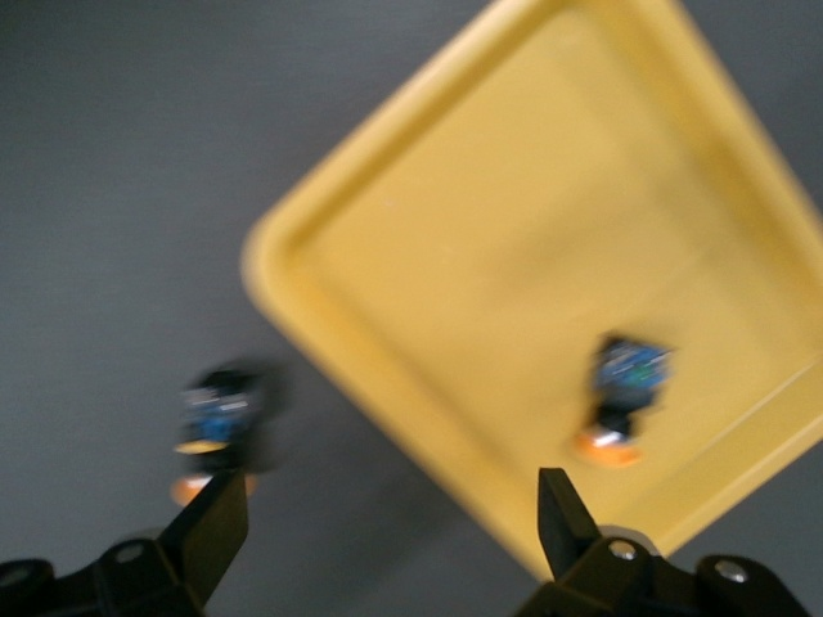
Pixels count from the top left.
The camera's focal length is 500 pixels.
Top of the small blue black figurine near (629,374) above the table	3.0 centimetres
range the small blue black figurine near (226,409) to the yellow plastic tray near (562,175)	24.2 centimetres
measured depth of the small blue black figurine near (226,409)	29.3 centimetres
